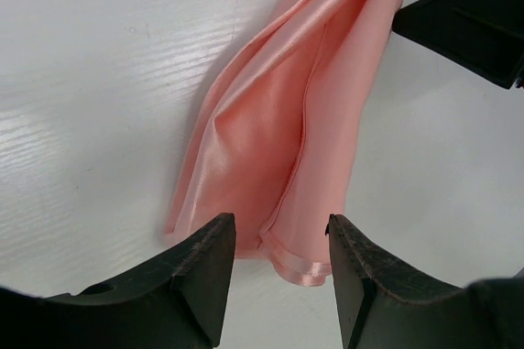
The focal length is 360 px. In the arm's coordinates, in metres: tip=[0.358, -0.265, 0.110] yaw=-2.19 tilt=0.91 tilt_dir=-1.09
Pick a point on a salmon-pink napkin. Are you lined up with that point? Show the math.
Salmon-pink napkin: pixel (269, 158)
Going straight down, the gripper lands at: (218, 195)
Gap right in the image ≈ 0.037 m
Gap up in the image ≈ 0.023 m
Image right, in the arm's axes = (cos(yaw), sin(yaw)) = (cos(-2.19), sin(-2.19)) = (-0.580, -0.814)
Image up, in the arm's axes = (-sin(yaw), cos(yaw)) = (0.814, -0.580)
Move = gap right × image right + gap up × image up = 0.037 × (-0.580, -0.814) + 0.023 × (0.814, -0.580) = (-0.003, -0.043) m
Target = tip + move = (0.358, -0.265) + (-0.003, -0.043) = (0.355, -0.308) m
Length of the move = √((-0.003)² + (-0.043)²) = 0.043 m
Lined up (within 0.02 m)? 0.043 ≥ 0.02, so no
